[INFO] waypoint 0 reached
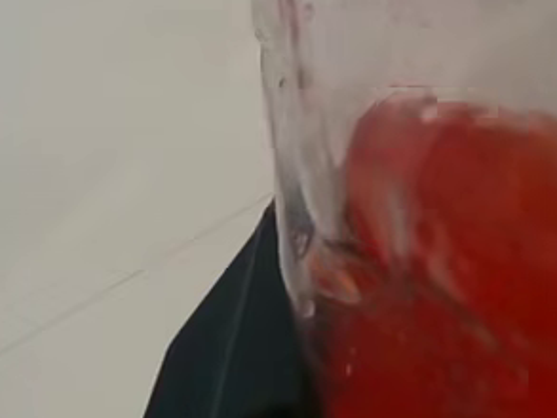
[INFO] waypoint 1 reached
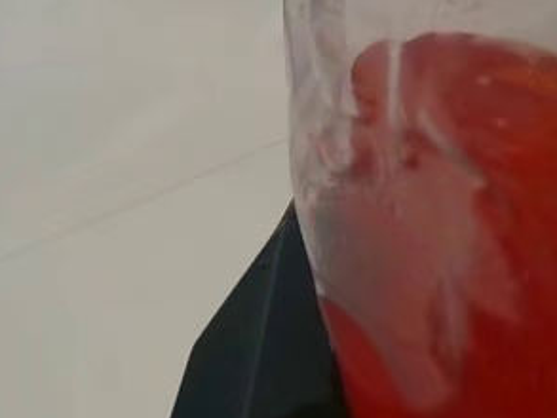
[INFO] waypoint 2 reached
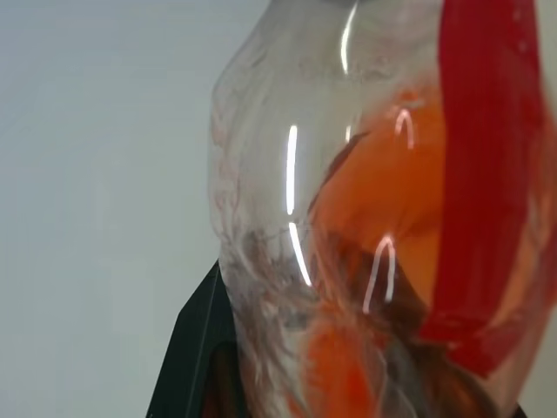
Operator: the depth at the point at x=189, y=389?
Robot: 5.9 cm
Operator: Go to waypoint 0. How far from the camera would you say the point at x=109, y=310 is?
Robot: 26.3 cm
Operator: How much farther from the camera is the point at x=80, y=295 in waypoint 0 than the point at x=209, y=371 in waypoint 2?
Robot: 20.6 cm
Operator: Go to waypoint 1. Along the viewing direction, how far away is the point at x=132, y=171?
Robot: 30.3 cm
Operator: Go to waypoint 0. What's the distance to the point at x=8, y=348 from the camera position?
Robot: 25.3 cm
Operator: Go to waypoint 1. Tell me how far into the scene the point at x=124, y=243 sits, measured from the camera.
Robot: 27.1 cm
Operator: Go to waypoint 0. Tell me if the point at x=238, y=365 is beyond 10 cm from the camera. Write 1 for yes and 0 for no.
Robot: 0
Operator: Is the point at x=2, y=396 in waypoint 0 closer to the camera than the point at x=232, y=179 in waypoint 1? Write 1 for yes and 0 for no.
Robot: 1
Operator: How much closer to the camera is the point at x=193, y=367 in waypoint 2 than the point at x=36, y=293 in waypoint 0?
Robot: 20.9 cm
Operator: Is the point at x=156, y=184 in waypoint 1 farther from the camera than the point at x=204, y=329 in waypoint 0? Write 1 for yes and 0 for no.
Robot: 1
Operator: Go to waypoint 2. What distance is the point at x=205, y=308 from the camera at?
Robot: 6.9 cm
